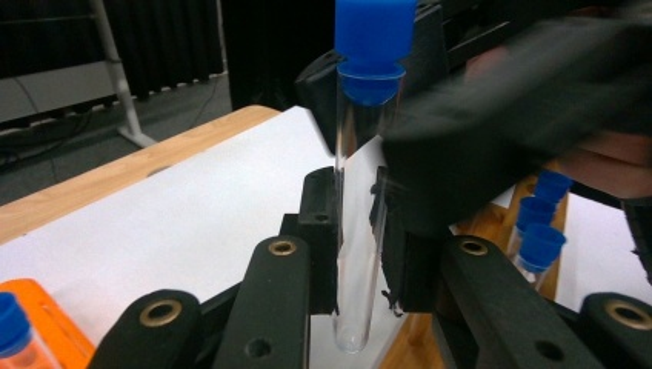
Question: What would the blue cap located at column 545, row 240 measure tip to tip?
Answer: 22 mm

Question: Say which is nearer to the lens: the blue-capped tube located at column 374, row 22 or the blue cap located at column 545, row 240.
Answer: The blue-capped tube

